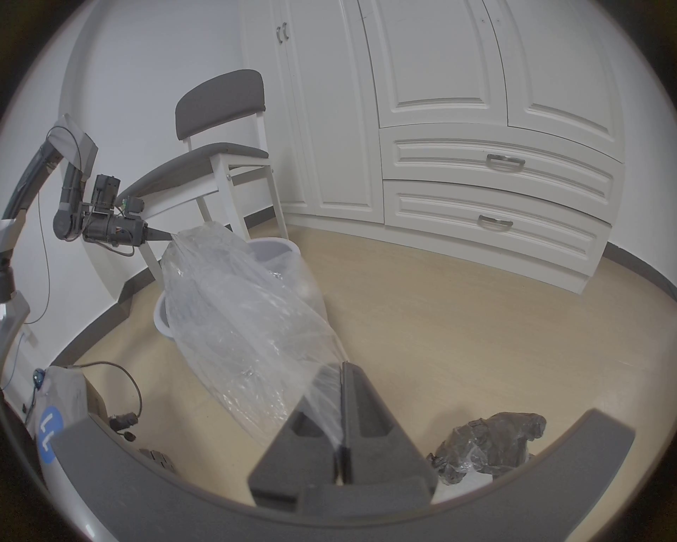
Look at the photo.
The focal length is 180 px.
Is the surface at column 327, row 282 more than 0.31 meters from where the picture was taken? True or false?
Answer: True.
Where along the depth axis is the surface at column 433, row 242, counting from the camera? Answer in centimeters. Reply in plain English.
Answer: The surface at column 433, row 242 appears at a camera distance of 63.5 centimeters.
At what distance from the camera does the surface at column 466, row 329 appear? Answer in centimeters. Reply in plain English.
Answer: The z-distance from the camera to the surface at column 466, row 329 is 35.9 centimeters.
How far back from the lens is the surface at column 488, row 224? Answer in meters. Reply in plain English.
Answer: In camera coordinates, the surface at column 488, row 224 has a depth of 0.465 meters.
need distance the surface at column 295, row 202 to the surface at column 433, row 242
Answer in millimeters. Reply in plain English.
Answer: Going straight from the surface at column 295, row 202 to the surface at column 433, row 242 covers 765 millimeters.
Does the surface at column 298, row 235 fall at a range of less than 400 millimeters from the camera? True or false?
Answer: False.
